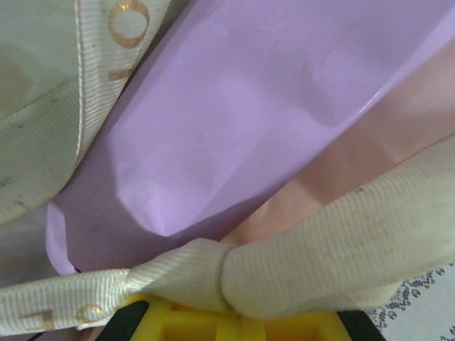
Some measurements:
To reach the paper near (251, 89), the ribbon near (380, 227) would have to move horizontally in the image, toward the left.
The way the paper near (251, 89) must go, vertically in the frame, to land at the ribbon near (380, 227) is down.
